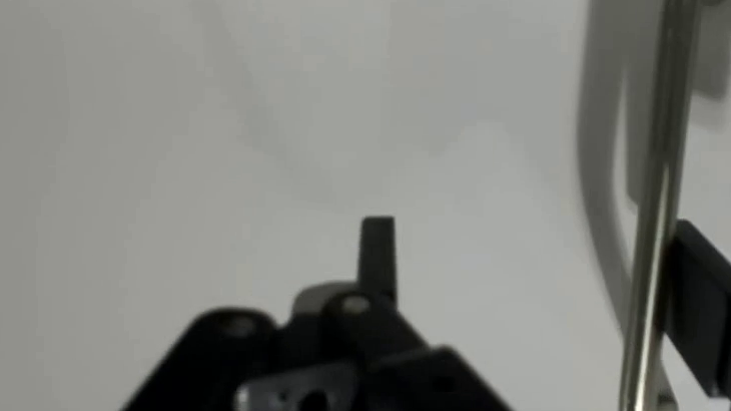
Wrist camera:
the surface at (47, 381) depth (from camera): 340 mm
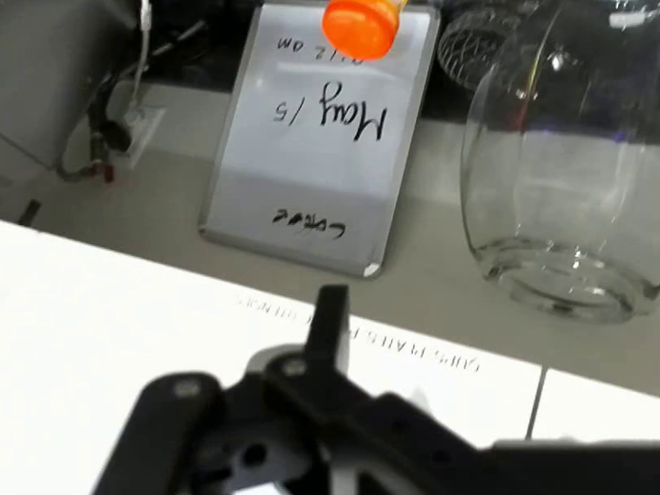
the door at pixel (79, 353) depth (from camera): 439 mm
